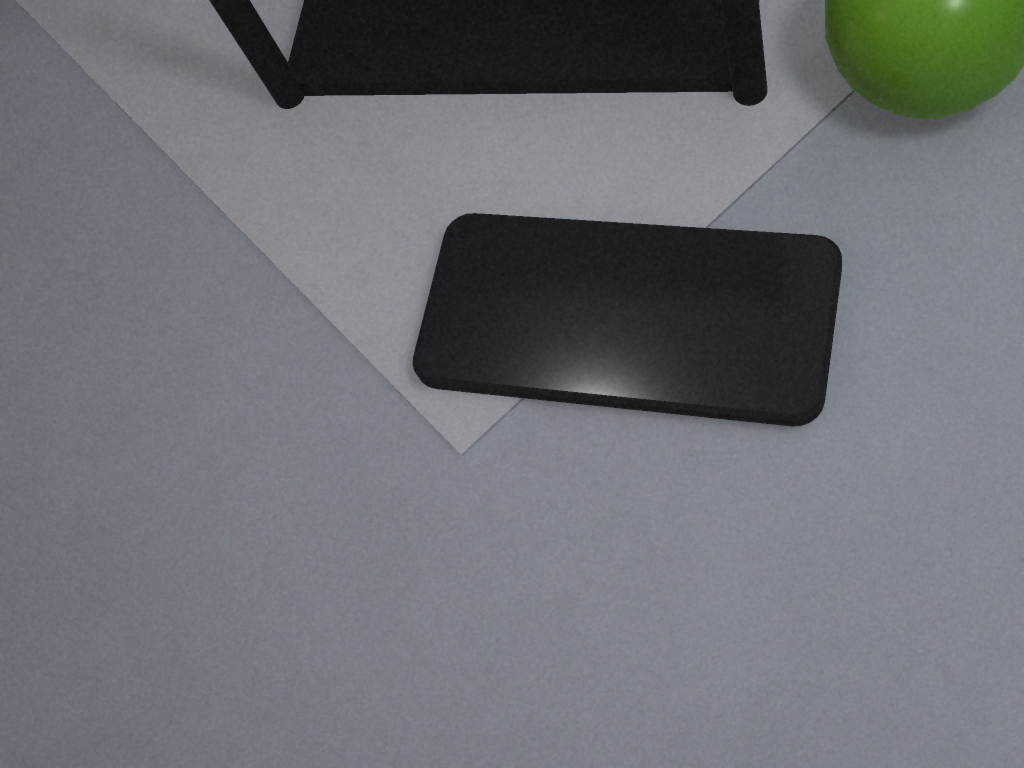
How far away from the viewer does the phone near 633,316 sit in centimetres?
About 50.2 centimetres
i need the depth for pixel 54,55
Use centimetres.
About 64.1 centimetres
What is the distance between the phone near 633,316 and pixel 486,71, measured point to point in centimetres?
About 13.5 centimetres
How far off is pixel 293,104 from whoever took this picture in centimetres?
About 59.0 centimetres
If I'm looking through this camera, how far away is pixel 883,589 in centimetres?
About 45.0 centimetres
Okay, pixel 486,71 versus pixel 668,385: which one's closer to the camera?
Pixel 668,385
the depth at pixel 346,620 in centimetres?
About 49.0 centimetres
